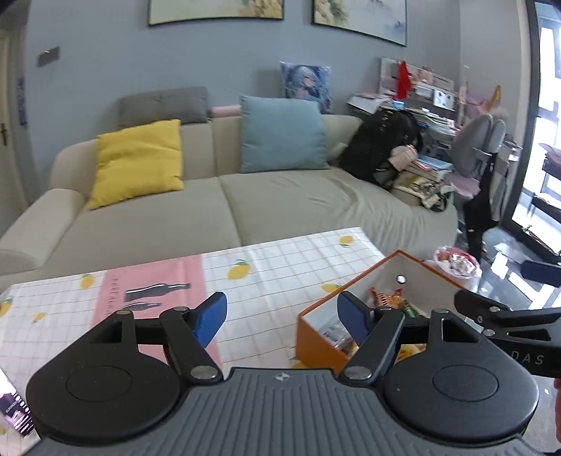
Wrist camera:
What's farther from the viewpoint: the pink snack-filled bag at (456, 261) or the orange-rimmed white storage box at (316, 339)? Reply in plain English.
Comparing how far the pink snack-filled bag at (456, 261) and the orange-rimmed white storage box at (316, 339) are from the camera, the farther is the pink snack-filled bag.
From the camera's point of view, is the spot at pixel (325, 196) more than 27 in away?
yes
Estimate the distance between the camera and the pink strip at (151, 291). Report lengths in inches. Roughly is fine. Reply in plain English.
Seen from the camera, the pink strip at (151, 291) lies at a depth of 22 in.
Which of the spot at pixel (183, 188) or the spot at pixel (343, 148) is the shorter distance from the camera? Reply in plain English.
Between the spot at pixel (183, 188) and the spot at pixel (343, 148), the one closer to the camera is the spot at pixel (183, 188).
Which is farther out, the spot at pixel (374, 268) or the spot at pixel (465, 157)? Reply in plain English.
When the spot at pixel (374, 268) and the spot at pixel (465, 157) are compared by camera distance, the farther is the spot at pixel (465, 157).
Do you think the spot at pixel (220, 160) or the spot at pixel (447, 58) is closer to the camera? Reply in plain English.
Out of the spot at pixel (220, 160) and the spot at pixel (447, 58), closest to the camera is the spot at pixel (220, 160).
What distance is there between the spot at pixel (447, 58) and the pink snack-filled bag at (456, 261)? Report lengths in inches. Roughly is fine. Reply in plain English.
The distance from the spot at pixel (447, 58) to the pink snack-filled bag at (456, 261) is 74 in.
